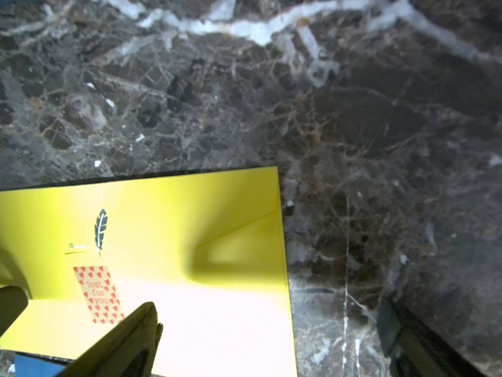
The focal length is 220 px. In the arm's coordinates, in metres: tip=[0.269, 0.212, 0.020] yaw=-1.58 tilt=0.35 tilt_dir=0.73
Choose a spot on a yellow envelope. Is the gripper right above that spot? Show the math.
Yellow envelope: pixel (189, 239)
Going straight down, the gripper lands at: (274, 292)
Gap right in the picture ≈ -0.042 m
Gap up in the picture ≈ 0.022 m
Picture right, in the arm's axes = (cos(yaw), sin(yaw)) = (cos(-1.58), sin(-1.58)) = (-0.009, -1.000)
Picture up, in the arm's axes = (-sin(yaw), cos(yaw)) = (1.000, -0.009)
Move = gap right * picture right + gap up * picture up = -0.042 * (-0.009, -1.000) + 0.022 * (1.000, -0.009) = (0.022, 0.042) m
Goal = tip + move = (0.269, 0.212) + (0.022, 0.042) = (0.291, 0.254) m
Distance to move = sqrt(0.022^2 + 0.042^2) = 0.047 m
Lined up (within 0.02 m)? 0.047 >= 0.02, so no
